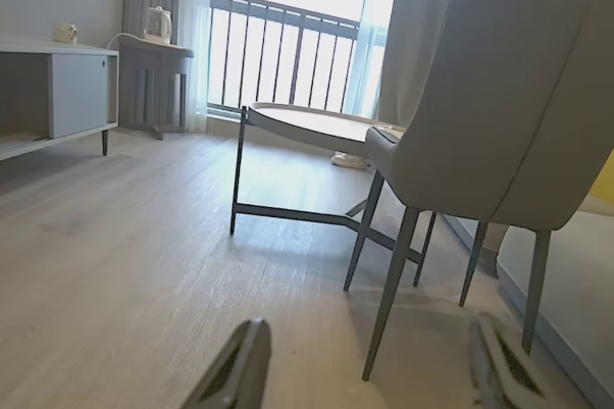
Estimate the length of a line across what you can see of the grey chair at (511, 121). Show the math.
Actual size ≈ 39.2 cm
Edge pixels: (425, 83), (603, 161)
Size in pixels = √((603 − 425)² + (161 − 83)²) = 194 px
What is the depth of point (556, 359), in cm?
136.7
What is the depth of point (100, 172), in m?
2.293
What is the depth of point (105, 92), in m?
2.376
